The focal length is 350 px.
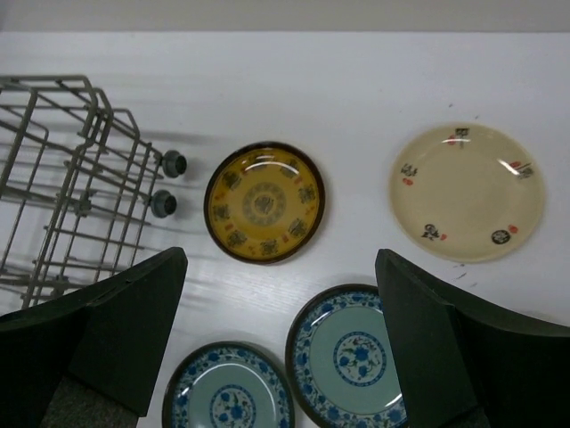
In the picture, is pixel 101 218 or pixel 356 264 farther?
pixel 101 218

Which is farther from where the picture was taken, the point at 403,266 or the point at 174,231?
the point at 174,231

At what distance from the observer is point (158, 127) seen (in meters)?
0.495

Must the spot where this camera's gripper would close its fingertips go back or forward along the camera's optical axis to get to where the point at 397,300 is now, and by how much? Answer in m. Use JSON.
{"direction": "back", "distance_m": 0.031}

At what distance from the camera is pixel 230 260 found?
422 mm

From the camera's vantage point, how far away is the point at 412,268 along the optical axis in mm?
115

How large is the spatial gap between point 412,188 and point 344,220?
0.277 ft

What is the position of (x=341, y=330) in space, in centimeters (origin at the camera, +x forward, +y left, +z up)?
(37.1, -5.2, -12.6)

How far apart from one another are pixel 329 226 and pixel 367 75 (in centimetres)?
20.0

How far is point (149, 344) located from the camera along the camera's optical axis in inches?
4.45

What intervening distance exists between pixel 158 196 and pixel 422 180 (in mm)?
310

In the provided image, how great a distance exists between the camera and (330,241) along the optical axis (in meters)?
0.400

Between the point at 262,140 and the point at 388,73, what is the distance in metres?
0.179

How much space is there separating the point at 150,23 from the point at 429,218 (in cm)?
49.1

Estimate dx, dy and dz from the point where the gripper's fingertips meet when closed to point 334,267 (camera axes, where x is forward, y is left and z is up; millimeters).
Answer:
(243, -52, -44)

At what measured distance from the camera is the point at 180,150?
18.79 inches

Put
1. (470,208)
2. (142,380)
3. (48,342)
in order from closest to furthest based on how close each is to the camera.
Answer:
1. (48,342)
2. (142,380)
3. (470,208)

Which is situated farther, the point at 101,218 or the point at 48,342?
the point at 101,218

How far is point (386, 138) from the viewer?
1.359 ft

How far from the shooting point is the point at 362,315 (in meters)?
0.370

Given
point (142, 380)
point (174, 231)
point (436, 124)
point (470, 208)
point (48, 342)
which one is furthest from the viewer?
point (174, 231)

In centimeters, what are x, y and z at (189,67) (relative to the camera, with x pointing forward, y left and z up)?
(50.9, 15.2, 21.1)

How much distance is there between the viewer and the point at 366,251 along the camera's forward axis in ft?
1.274

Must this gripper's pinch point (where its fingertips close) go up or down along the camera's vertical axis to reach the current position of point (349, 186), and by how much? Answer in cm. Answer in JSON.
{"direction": "up", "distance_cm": 4.8}

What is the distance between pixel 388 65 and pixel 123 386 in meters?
0.444

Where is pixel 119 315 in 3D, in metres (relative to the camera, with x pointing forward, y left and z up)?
(0.094, 0.047, -0.028)

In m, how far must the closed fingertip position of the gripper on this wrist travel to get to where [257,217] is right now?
0.278
